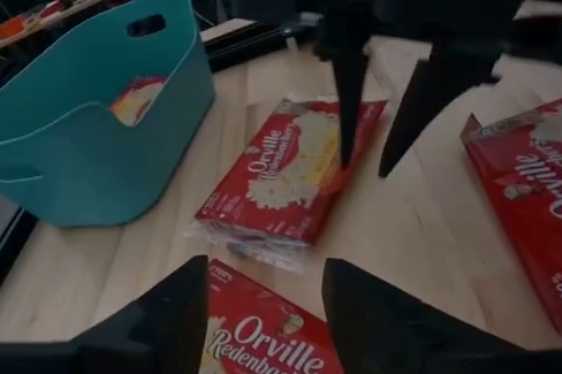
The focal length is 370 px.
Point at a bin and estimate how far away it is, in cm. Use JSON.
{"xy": [83, 167], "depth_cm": 28.9}
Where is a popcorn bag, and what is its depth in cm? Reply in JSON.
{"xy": [271, 366], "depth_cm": 19.1}
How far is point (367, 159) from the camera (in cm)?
29.0
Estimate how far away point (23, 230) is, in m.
0.397
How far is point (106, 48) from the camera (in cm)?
48.0
